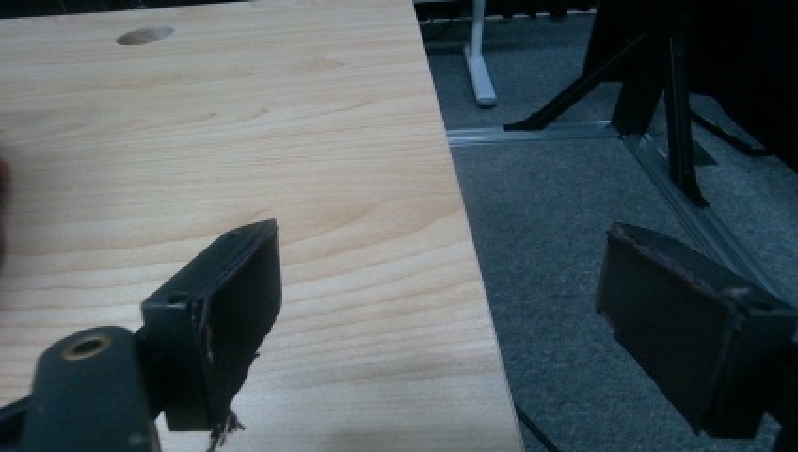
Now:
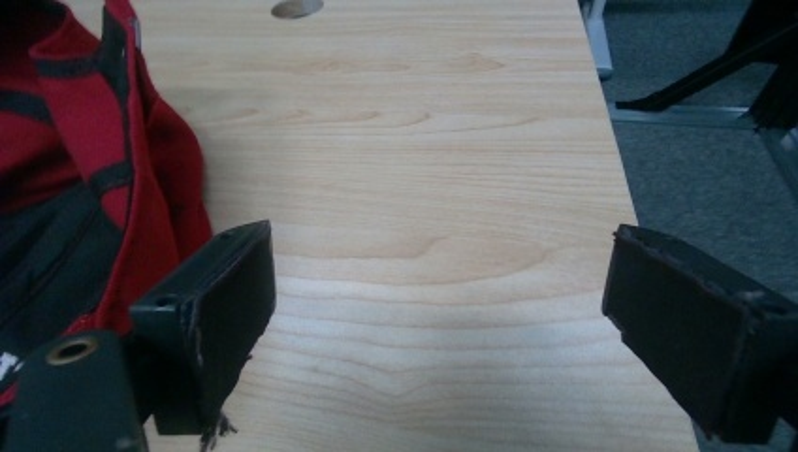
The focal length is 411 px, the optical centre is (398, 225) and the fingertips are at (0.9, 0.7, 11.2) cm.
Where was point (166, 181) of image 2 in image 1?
out of view
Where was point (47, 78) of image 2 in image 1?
out of view
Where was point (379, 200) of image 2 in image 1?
[204, 187]
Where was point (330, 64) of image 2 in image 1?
[171, 79]
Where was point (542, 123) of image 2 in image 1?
[375, 104]
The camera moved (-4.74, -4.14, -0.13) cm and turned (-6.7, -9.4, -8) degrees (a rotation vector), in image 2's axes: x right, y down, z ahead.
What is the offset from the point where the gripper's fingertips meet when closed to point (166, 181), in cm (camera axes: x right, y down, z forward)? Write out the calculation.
Same point in image 1: out of view, so can't triangulate
Depth: about 20.4 cm
Right of the camera = (x - centre x) * depth / focal length = (166 - 398) * 20.4 / 411 = -11.5 cm
Down from the camera = (y - centre y) * depth / focal length = (181 - 225) * 20.4 / 411 = -2.2 cm
From the fingertips = (right, down, depth) - fingertips = (-11.5, -2.2, 20.4) - (0.9, 0.7, 11.2) = (-12.4, -2.9, 9.2) cm
Is that point where the fingertips would close? no
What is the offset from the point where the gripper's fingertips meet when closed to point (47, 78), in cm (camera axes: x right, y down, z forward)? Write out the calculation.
Same point in image 1: out of view, so can't triangulate
Depth: about 19.3 cm
Right of the camera: about -16.6 cm
Down from the camera: about -7.0 cm
From the fingertips = (right, down, depth) - fingertips = (-16.6, -7.0, 19.3) - (0.9, 0.7, 11.2) = (-17.5, -7.7, 8.1) cm
Is that point where the fingertips would close? no
